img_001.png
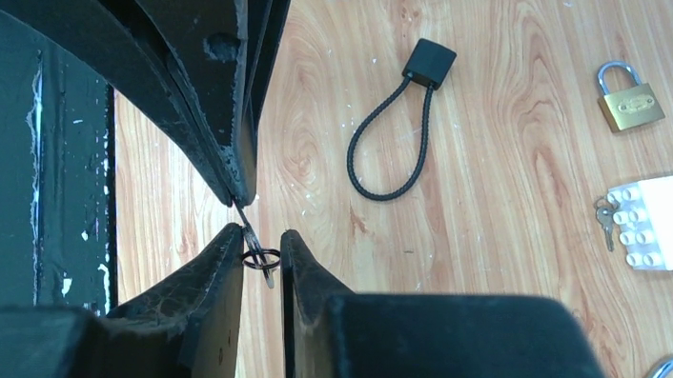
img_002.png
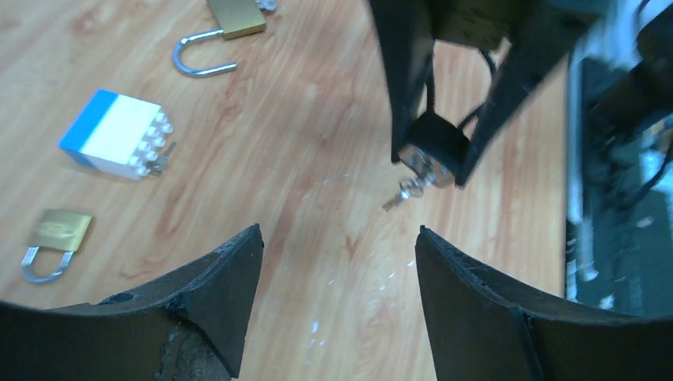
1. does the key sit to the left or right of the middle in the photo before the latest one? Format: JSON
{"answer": "right"}
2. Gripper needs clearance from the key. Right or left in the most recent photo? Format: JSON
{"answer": "right"}
